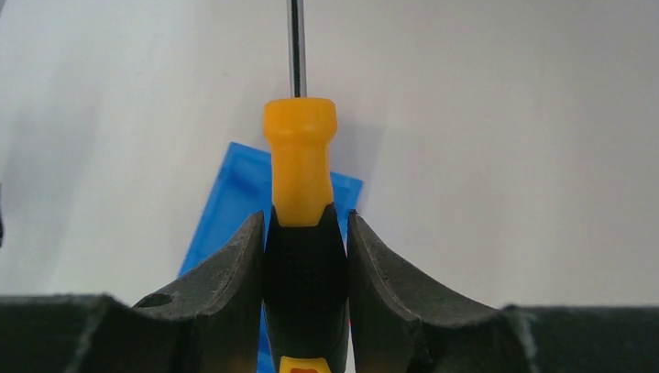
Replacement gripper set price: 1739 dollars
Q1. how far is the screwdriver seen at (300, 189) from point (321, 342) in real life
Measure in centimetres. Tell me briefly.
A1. That's roughly 5.1 cm.

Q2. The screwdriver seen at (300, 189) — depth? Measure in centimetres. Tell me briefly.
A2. About 12.5 cm.

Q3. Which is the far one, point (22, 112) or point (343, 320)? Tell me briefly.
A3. Farther: point (22, 112)

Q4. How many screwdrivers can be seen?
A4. There is one screwdriver.

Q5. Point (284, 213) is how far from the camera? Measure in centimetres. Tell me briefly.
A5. 12.6 cm from the camera.

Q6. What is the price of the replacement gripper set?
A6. 1739 dollars.

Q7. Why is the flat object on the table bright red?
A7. It isn't red; it's blue.

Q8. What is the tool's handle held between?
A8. The two dark gripper fingers.

